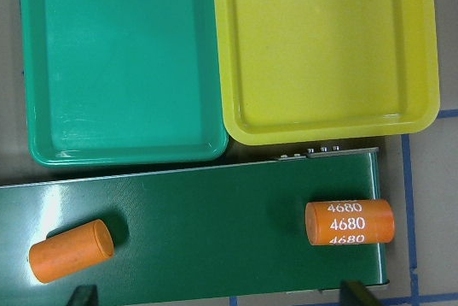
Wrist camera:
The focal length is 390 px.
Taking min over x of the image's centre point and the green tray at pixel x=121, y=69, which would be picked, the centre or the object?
The object.
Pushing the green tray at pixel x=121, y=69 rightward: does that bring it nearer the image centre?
Yes.
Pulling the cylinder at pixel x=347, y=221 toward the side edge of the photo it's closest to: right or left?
Right.
